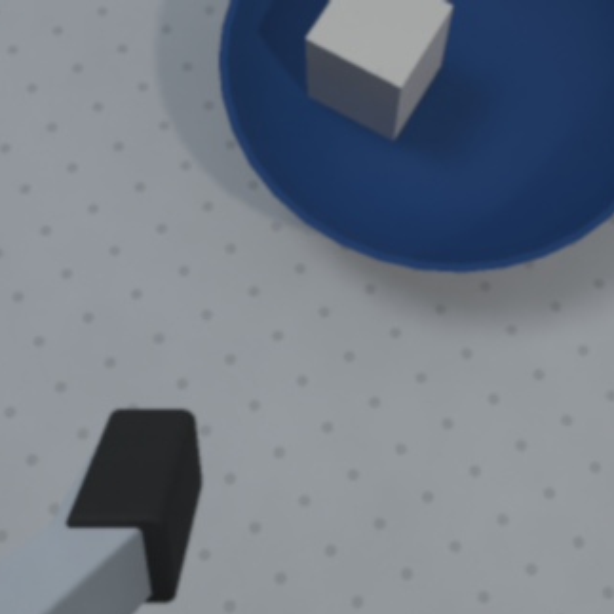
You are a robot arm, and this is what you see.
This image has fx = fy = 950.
### Suppose you drive the end effector forward by 0.5 metres. Would you still come up short of the bowl at <474, 141>? Write 1 for yes and 0 for no.
0

### Suppose you drive the end effector forward by 0.1 metres. Would you still come up short of the block at <375, 57>? Write 1 for yes and 0 for no.
1

### Suppose you drive the end effector forward by 0.1 metres. Would you still come up short of the point at <590, 295>? Write 1 for yes and 0 for no.
1

